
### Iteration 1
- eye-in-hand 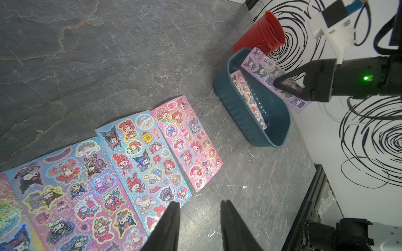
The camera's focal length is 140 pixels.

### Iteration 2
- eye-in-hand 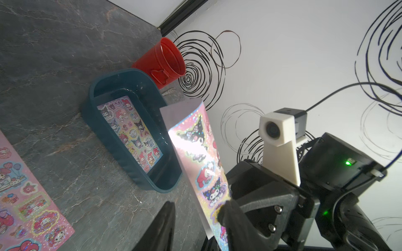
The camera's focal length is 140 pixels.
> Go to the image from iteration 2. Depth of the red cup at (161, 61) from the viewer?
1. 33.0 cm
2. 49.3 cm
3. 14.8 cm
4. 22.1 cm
1
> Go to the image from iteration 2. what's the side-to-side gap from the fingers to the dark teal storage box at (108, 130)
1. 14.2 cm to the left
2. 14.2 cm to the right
1
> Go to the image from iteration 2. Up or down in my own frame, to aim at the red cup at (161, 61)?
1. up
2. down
1
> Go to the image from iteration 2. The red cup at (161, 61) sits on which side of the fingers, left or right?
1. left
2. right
1
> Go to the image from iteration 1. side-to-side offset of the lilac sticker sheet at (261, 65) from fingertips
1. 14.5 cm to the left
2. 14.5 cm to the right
2
